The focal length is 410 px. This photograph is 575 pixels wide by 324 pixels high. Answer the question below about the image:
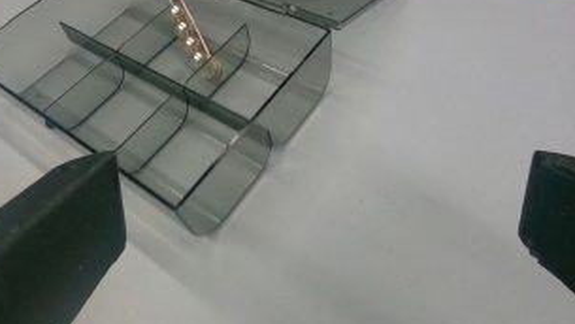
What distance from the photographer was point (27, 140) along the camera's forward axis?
25.0cm

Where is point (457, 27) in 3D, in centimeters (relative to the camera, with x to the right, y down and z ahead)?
(11.1, -8.9, 26.5)

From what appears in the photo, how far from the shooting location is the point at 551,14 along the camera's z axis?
26.2 centimetres

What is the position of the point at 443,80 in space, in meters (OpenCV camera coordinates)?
(0.093, -0.049, 0.242)

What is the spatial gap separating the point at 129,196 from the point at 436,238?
0.519 feet

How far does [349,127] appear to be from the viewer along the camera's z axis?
23.1cm

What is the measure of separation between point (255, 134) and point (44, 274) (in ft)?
0.431

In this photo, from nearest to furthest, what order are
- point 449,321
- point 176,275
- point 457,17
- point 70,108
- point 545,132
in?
point 449,321, point 176,275, point 545,132, point 70,108, point 457,17

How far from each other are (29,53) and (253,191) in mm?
182

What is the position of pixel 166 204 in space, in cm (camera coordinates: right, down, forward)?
(-4.8, 1.7, 16.3)

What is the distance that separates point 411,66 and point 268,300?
16.1cm

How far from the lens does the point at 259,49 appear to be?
0.263 meters

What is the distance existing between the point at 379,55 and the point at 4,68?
0.786 feet

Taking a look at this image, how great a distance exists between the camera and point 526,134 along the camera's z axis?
0.217 metres

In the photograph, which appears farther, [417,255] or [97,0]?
[97,0]

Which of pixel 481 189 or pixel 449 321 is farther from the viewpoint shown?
pixel 481 189

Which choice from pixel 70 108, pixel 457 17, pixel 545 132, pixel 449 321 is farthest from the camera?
pixel 457 17

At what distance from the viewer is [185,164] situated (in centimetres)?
22.7

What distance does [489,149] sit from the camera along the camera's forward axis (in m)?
0.215

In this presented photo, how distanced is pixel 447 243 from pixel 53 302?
0.551 ft

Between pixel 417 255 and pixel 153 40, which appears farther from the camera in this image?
pixel 153 40

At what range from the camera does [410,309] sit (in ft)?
0.587

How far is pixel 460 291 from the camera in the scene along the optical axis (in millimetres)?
181
